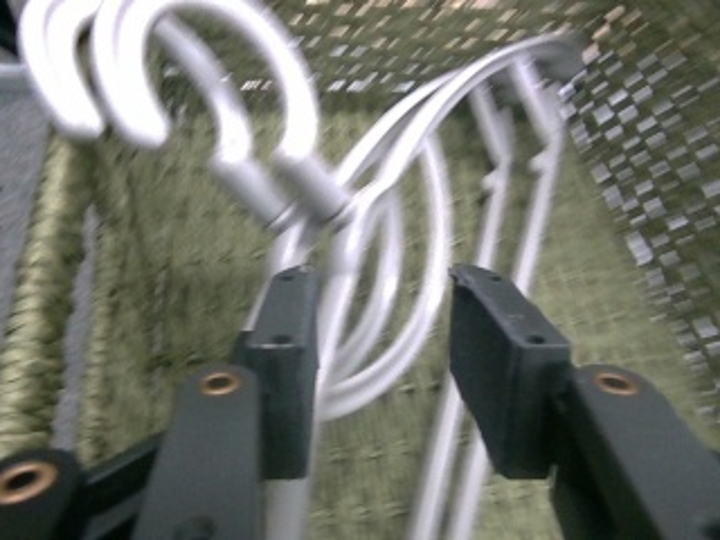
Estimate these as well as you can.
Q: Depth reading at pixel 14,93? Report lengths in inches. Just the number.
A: 41.3
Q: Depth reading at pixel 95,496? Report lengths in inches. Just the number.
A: 2.3
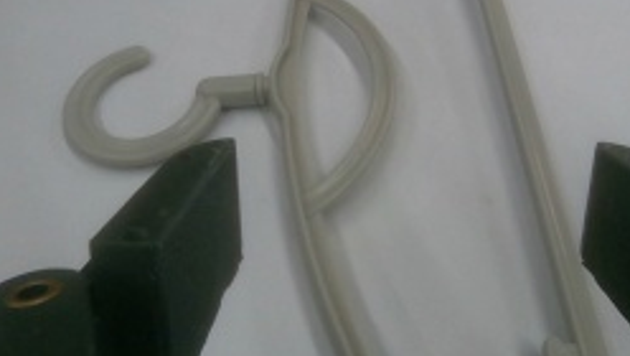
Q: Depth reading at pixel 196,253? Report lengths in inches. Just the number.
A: 3.2
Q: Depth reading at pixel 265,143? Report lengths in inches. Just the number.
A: 8.8
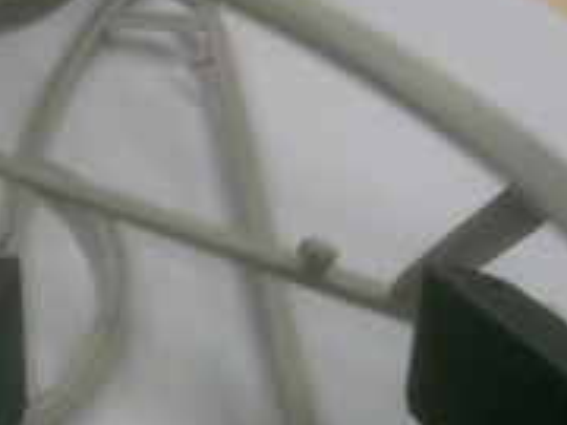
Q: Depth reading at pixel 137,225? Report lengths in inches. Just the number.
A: 10.2
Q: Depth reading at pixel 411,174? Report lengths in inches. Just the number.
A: 12.3
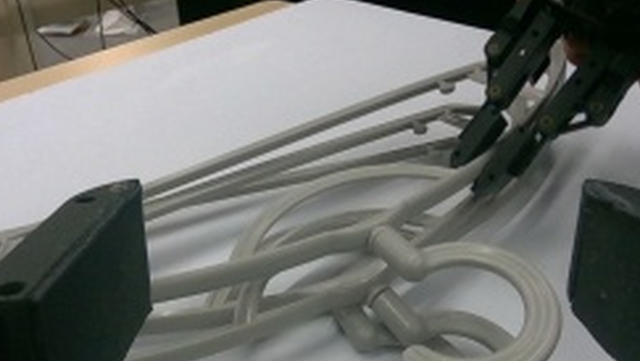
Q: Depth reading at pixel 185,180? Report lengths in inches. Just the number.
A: 13.4
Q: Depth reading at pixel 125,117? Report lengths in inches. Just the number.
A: 17.6
